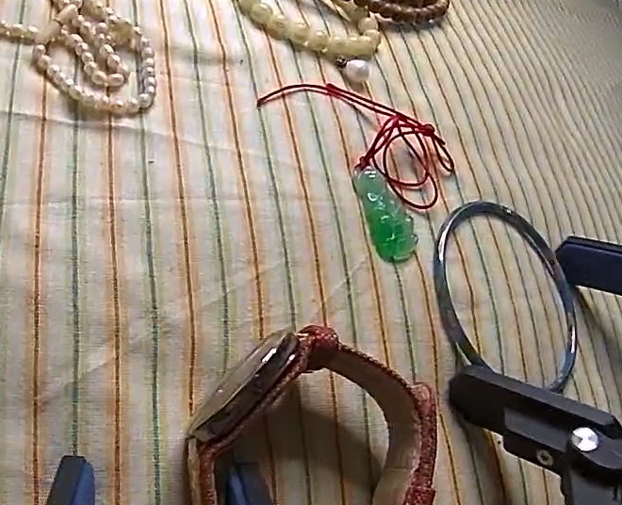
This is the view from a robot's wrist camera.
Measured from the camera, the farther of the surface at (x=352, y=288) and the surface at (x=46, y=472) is the surface at (x=352, y=288).
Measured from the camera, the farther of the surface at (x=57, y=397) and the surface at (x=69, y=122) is the surface at (x=69, y=122).
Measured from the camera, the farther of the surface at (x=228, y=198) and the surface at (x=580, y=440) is the surface at (x=228, y=198).
